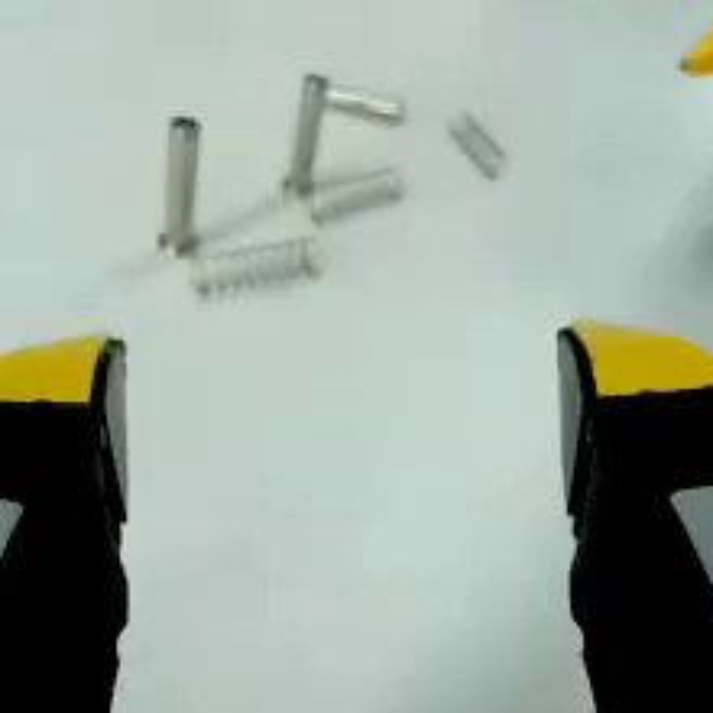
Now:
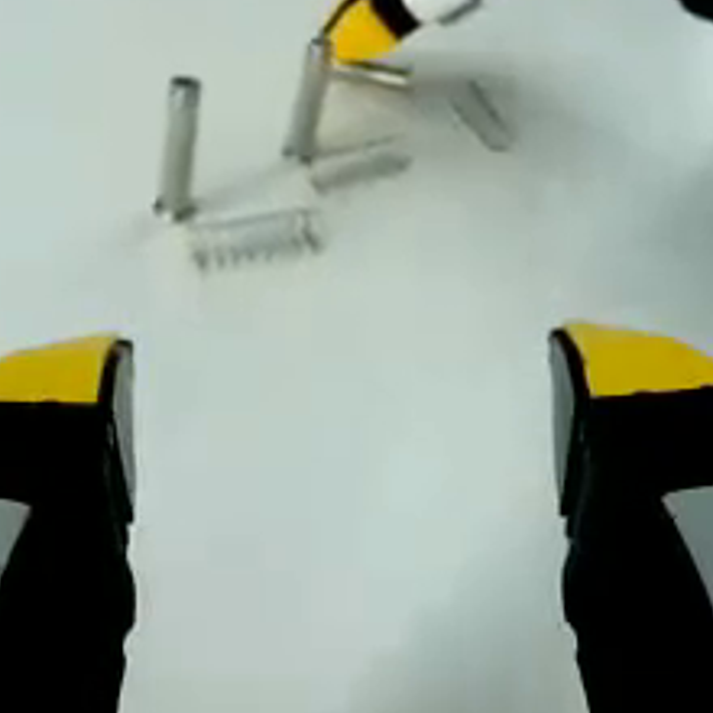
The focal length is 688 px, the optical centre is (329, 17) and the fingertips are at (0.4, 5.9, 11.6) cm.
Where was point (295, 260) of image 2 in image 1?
[294, 287]
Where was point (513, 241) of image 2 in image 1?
[510, 261]
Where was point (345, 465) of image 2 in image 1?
[345, 480]
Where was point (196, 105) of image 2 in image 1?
[195, 143]
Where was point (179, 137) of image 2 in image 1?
[180, 174]
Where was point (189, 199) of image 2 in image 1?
[191, 233]
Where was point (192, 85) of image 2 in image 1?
[193, 125]
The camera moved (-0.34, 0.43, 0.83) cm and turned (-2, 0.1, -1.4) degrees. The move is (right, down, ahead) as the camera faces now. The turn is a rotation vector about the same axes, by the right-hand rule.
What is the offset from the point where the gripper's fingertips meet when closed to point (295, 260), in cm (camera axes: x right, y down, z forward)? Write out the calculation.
Match in image 1: (294, 287)
Lens distortion: too large to triangulate
Depth ~ 24.7 cm
Right of the camera ~ -1.3 cm
Down from the camera ~ 9.1 cm
Offset = (right, down, depth) - fingertips = (-1.3, 9.1, 24.7) - (0.4, 5.9, 11.6) = (-1.7, 3.2, 13.1) cm
Between the fingers? no
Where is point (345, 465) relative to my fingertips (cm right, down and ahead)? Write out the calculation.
Match in image 1: (345, 480)
Lens distortion: too large to triangulate
Depth ~ 16.5 cm
Right of the camera ~ 0.4 cm
Down from the camera ~ 12.7 cm
Offset = (right, down, depth) - fingertips = (0.4, 12.7, 16.5) - (0.4, 5.9, 11.6) = (0.0, 6.8, 4.9) cm
Between the fingers? no
